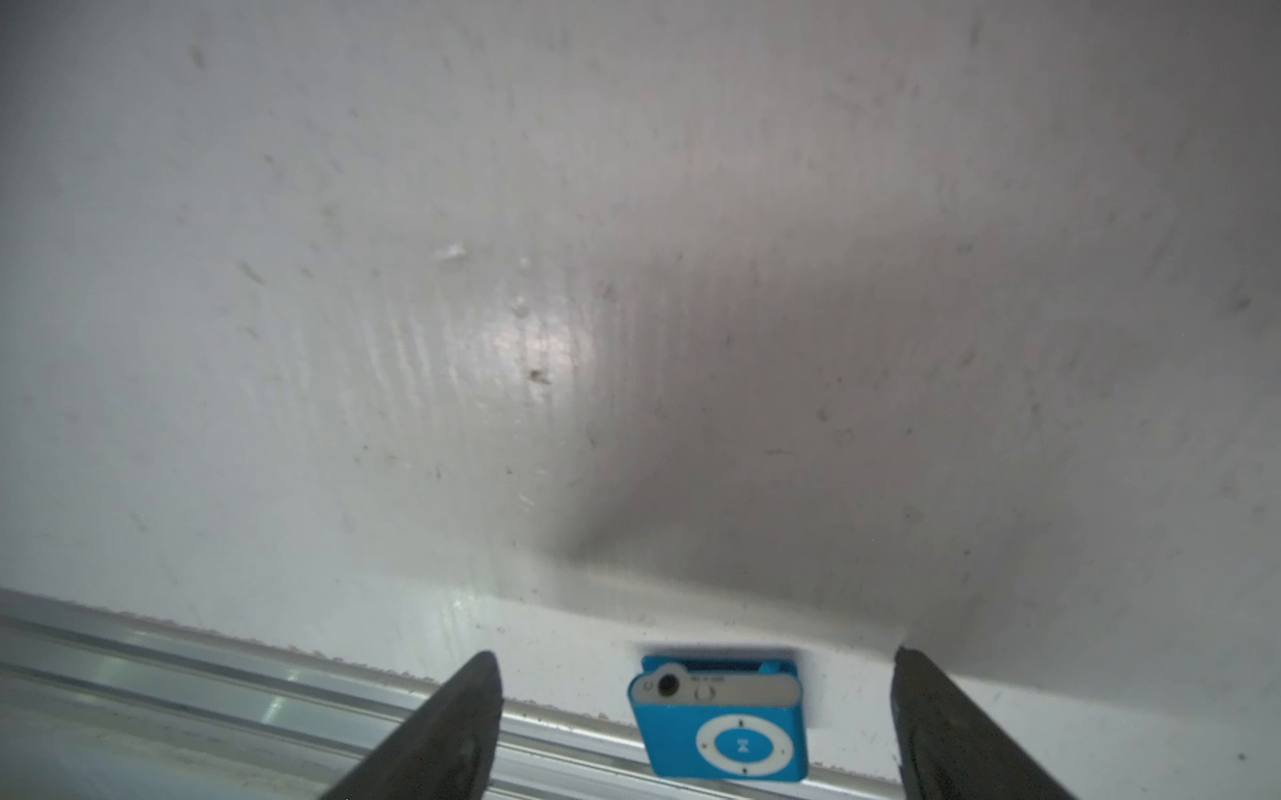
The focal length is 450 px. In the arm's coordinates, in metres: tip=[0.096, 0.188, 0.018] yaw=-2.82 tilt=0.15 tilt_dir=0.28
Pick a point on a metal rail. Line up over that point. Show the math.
Metal rail: pixel (207, 693)
Where the gripper would land: (698, 630)
Error right in the image ~ -0.162 m
Error up in the image ~ -0.056 m
Image right, in the arm's axes = (cos(yaw), sin(yaw)) = (cos(-2.82), sin(-2.82)) = (-0.949, -0.316)
Image up, in the arm's axes = (-sin(yaw), cos(yaw)) = (0.316, -0.949)
Move = error right * image right + error up * image up = -0.162 * (-0.949, -0.316) + (-0.056) * (0.316, -0.949) = (0.136, 0.104) m
Target = tip + move = (0.096, 0.188) + (0.136, 0.104) = (0.232, 0.292) m
Length of the move = sqrt(0.136**2 + 0.104**2) = 0.171 m
Lined up before moving (within 0.02 m)? 0.171 >= 0.02, so no
